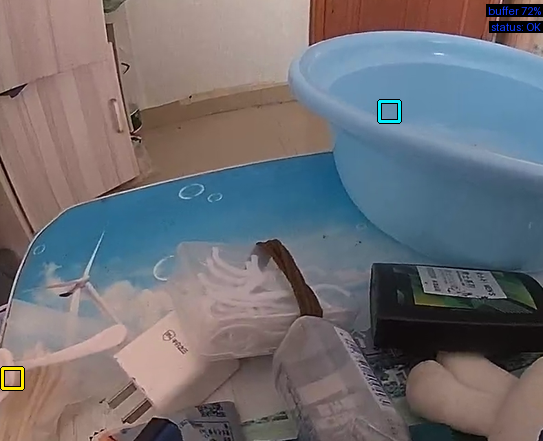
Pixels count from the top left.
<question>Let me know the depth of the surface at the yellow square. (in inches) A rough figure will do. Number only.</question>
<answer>6</answer>
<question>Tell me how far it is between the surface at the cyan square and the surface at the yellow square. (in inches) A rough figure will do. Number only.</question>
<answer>12</answer>
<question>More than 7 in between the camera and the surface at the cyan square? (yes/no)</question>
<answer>Yes</answer>
